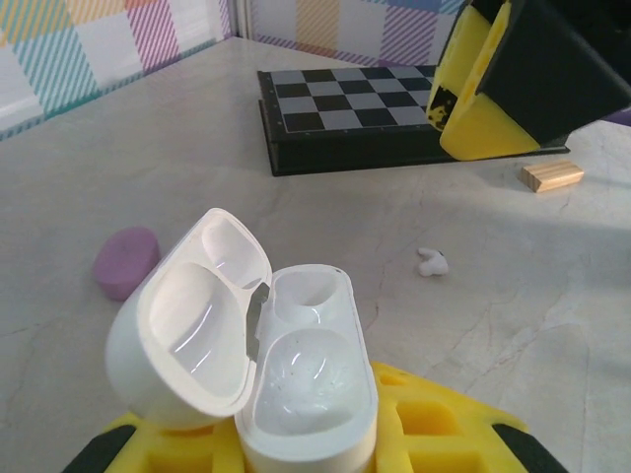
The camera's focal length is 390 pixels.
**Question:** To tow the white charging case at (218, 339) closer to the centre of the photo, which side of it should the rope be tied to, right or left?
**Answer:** right

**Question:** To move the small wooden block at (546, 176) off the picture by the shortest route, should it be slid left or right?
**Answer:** right

